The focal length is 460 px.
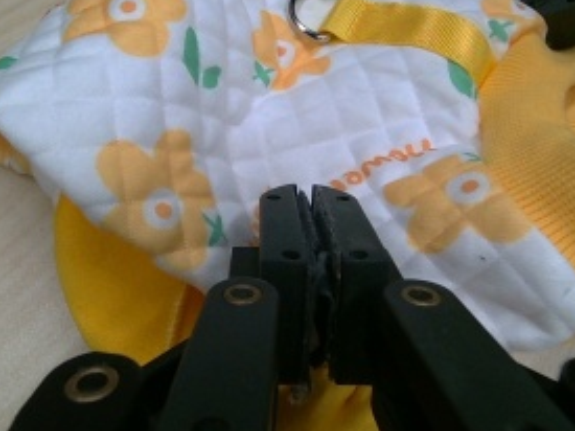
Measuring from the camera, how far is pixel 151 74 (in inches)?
4.27

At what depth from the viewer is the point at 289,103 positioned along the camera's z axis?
0.133 m

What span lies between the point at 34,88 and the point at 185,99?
0.035 meters

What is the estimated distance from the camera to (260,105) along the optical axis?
0.133 meters

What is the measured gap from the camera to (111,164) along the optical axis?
101 mm

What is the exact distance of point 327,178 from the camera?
109 mm

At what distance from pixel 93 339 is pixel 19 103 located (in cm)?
5.6

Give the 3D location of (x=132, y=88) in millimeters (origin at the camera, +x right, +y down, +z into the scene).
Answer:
(-37, -30, 106)

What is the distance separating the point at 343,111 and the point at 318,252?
0.165 feet

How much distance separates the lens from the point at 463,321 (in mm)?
64

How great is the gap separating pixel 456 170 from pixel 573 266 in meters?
0.035

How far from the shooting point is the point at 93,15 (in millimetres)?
111

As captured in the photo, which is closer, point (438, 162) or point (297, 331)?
point (297, 331)

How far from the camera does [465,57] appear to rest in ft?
0.432

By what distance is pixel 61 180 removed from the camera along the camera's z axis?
98mm

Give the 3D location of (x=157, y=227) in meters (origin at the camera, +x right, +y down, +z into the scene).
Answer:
(-0.030, 0.003, 0.104)

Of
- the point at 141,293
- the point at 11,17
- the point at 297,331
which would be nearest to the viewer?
the point at 297,331

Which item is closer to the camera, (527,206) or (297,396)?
(297,396)

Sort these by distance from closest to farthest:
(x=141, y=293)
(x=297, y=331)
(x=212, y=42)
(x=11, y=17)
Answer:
(x=297, y=331), (x=141, y=293), (x=212, y=42), (x=11, y=17)

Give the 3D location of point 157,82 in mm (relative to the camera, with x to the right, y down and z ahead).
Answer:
(-32, -33, 109)

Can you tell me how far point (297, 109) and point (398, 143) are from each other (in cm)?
3.2

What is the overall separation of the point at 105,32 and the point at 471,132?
10.1 centimetres

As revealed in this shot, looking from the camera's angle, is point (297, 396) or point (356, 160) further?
point (356, 160)
